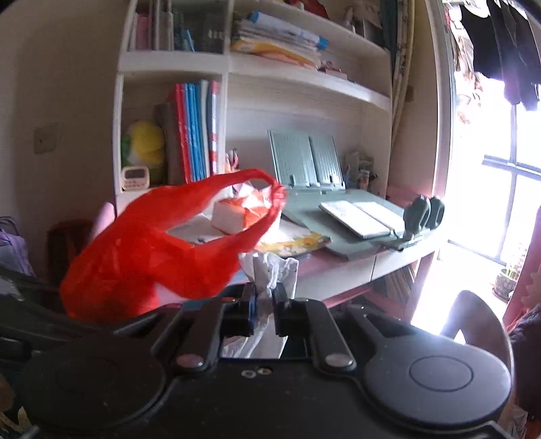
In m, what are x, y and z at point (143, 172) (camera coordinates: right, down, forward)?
(-0.329, -0.152, 0.600)

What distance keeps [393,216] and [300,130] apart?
53.0cm

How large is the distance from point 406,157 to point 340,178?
1.295 ft

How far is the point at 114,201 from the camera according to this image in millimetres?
572

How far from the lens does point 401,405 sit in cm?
3.8

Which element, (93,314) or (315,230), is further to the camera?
(315,230)

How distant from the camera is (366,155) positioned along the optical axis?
1.127 m

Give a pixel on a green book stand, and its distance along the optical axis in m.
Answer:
[304, 159], 0.880 m

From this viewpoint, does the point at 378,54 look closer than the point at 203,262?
No

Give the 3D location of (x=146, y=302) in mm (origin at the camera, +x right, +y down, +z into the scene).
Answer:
(-86, 53, 160)

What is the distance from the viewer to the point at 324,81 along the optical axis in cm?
77.0

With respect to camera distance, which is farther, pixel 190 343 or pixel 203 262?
pixel 203 262

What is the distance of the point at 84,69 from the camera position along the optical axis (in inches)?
20.91

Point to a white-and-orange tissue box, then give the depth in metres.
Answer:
(233, 212), 0.486 metres

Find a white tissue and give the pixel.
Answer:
[270,267]

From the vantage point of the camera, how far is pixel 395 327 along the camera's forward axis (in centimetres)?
7.1

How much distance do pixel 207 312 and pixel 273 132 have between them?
2.723ft

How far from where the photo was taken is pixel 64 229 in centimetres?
61.8

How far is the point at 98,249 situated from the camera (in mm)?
155

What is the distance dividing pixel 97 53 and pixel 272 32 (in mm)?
581
